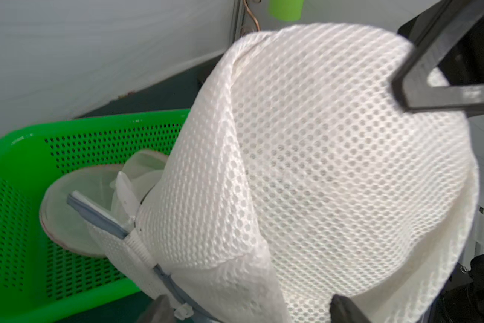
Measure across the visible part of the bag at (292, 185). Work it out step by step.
True size ≈ 14.4 cm
Endpoints: (200, 90), (419, 317)
Apparent size = √((419 - 200)² + (317 - 90)²) = 315 px
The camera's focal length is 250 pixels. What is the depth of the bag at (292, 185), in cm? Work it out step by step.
Distance = focal length · true size / apparent size = 250 · 14.4 / 315 = 11.4 cm
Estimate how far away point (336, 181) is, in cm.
10.5
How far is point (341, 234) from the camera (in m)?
0.114
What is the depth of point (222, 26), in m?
0.753
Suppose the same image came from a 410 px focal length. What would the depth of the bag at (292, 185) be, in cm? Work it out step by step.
Distance = focal length · true size / apparent size = 410 · 14.4 / 315 = 18.7 cm
